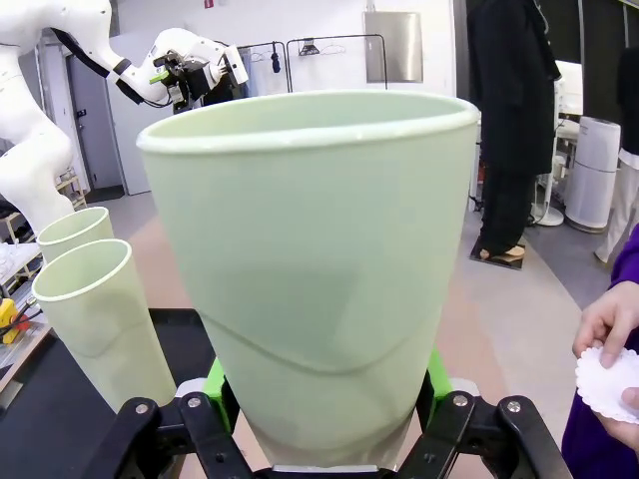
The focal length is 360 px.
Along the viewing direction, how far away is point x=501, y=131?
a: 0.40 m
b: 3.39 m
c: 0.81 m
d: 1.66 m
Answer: d
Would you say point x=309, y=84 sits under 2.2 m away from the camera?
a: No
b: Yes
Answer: a
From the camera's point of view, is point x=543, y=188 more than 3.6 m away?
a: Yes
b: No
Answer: b
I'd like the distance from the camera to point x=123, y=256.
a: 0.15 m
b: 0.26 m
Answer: b
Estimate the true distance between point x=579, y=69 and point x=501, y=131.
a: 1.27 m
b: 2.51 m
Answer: a
